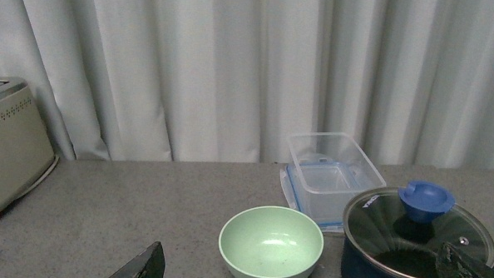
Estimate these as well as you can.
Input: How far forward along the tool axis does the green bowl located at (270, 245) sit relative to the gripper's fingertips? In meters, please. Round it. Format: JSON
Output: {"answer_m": 0.29}
